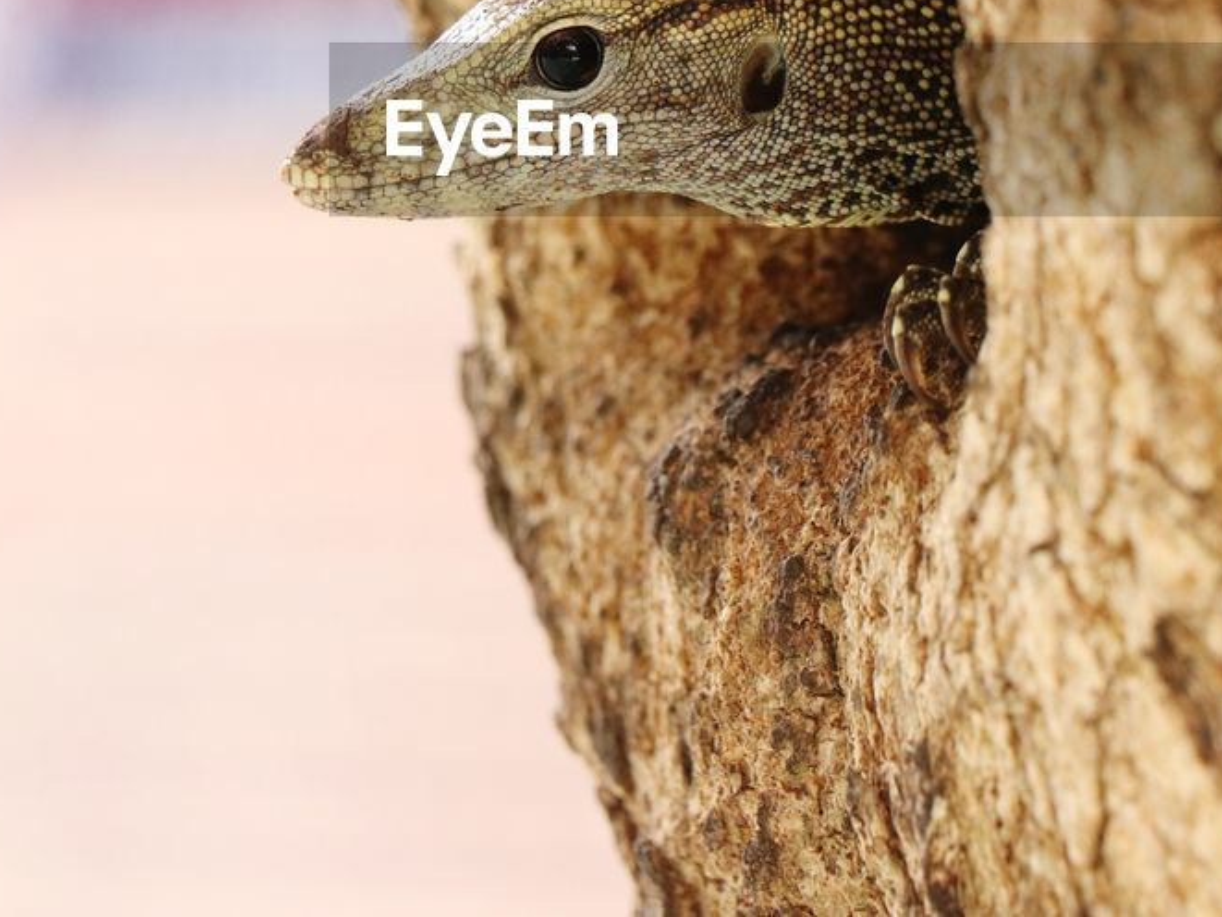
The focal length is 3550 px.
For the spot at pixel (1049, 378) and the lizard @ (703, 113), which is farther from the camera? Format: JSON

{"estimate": "lizard @ (703, 113)"}

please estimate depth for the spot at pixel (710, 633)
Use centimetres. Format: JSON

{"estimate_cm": 36.0}

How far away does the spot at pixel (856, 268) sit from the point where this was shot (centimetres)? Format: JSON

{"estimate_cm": 40.4}

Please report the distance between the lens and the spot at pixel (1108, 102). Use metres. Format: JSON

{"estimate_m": 0.279}

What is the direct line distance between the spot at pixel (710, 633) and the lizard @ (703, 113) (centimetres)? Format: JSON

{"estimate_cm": 5.3}

